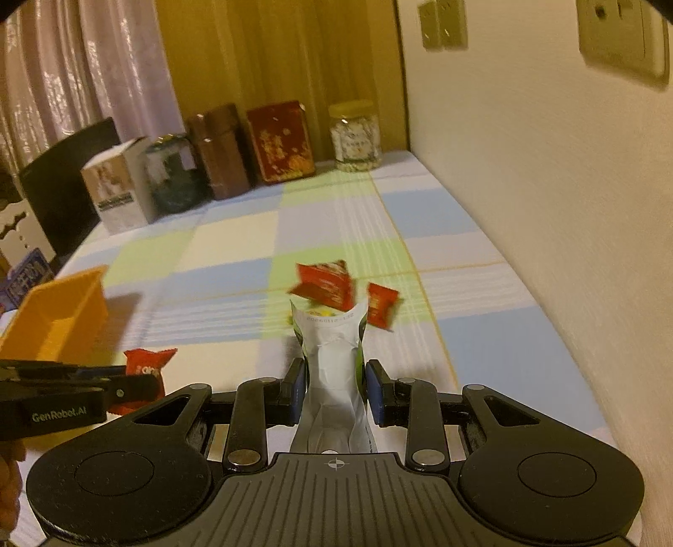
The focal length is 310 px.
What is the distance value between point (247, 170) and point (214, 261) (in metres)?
0.274

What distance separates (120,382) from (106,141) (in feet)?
3.507

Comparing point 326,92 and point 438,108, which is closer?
point 438,108

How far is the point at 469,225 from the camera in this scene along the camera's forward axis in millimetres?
414

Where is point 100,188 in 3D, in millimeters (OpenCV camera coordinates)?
(-519, -228, 532)

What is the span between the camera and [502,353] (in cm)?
25.5

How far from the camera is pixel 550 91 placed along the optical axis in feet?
0.611

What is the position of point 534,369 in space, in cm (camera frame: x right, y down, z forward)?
(18.1, 7.1, 23.4)

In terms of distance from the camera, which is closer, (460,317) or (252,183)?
(460,317)

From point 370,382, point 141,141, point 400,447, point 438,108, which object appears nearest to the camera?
point 370,382

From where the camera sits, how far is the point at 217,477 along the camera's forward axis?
0.053 meters

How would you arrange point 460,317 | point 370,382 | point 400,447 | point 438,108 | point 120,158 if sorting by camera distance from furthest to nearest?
point 120,158 > point 438,108 > point 460,317 > point 400,447 > point 370,382

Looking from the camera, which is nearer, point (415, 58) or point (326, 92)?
point (415, 58)

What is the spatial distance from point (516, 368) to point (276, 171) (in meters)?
0.556

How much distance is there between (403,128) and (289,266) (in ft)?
1.566

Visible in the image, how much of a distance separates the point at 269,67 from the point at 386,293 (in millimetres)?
559

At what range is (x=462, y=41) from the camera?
29.5 centimetres

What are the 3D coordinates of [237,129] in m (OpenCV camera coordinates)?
(-0.195, -0.327, 0.558)

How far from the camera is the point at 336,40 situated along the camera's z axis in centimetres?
50.8

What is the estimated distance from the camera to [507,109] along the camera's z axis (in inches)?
10.52

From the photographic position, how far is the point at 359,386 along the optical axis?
12.3cm

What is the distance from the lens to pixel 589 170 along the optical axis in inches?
6.91

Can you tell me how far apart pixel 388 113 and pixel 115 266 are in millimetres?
660
